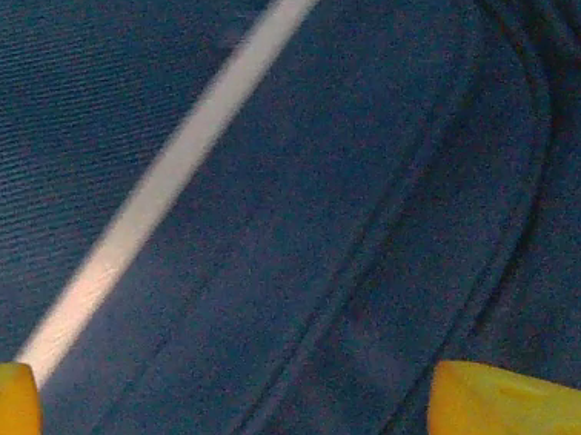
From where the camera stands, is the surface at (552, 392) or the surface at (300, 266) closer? surface at (552, 392)
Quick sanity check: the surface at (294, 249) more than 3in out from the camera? Yes
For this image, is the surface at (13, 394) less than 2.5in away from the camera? No
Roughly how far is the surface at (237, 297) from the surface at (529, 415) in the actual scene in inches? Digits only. 3.6
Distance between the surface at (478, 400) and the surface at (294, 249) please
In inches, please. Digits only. 3.3
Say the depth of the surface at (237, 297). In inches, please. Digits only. 6.2
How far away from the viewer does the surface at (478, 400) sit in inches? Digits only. 3.2
